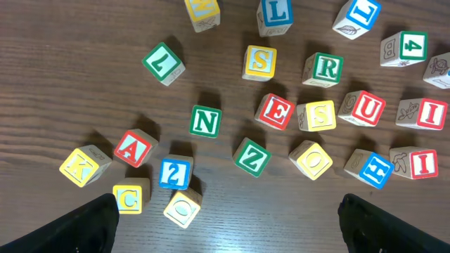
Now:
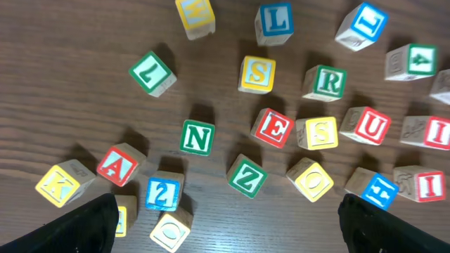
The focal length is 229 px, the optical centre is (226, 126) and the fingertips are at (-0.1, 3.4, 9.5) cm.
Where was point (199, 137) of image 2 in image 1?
[207, 120]
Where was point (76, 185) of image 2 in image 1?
[96, 166]
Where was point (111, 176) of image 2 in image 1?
[127, 158]
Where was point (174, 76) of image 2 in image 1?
[183, 66]
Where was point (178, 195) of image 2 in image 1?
[189, 175]
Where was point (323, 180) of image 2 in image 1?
[323, 160]
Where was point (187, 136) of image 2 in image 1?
[196, 120]
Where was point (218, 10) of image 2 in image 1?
[222, 4]
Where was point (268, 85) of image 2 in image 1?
[270, 72]
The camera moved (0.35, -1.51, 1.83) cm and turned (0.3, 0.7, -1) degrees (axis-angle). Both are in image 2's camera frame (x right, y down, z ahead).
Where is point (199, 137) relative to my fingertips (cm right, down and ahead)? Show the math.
In image 1: (207, 120)
Lens distortion: small
Without the rotation = (207, 120) rotated by (-0.3, -0.7, 1) degrees = (204, 121)
Shift in y = 121 - 137 = -16 px
Pixels from centre = 121 - 126 = -5 px
Depth = (focal length × move down - pixels from centre × move ahead) / shift = (229 × (-1.51) - (-5) × 1.83) / (-16) = (-345.79 - (-9.15)) / (-16) = -336.64 / (-16) = 21.0 cm
Right of the camera = (x - centre x) × depth / focal length = (199 - 226) × 21.0 / 229 = -2.5 cm
Down from the camera = (y - centre y) × depth / focal length = (137 - 126) × 21.0 / 229 = 1.0 cm
From the fingertips = (right, down, depth) - fingertips = (-2.5, 1.0, 21.0) - (-0.1, 3.4, 9.5) = (-2.4, -2.4, 11.5) cm
Is that point where the fingertips would close? no
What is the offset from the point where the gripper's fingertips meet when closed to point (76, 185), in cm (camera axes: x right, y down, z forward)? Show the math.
In image 1: (96, 166)
Lens distortion: small
Without the rotation = (96, 166) rotated by (-0.3, -0.7, 1) degrees = (91, 165)
Shift in y = 165 - 185 = -20 px
Pixels from centre = 165 - 126 = 39 px
Depth = (focal length × move down - pixels from centre × move ahead) / shift = (229 × (-1.51) - 39 × 1.83) / (-20) = (-345.79 - 71.37) / (-20) = -417.16 / (-20) = 20.9 cm
Right of the camera = (x - centre x) × depth / focal length = (76 - 226) × 20.9 / 229 = -13.7 cm
Down from the camera = (y - centre y) × depth / focal length = (185 - 126) × 20.9 / 229 = 5.4 cm
From the fingertips = (right, down, depth) - fingertips = (-13.7, 5.4, 20.9) - (-0.1, 3.4, 9.5) = (-13.6, 2.0, 11.4) cm
Is that point where the fingertips would close? no
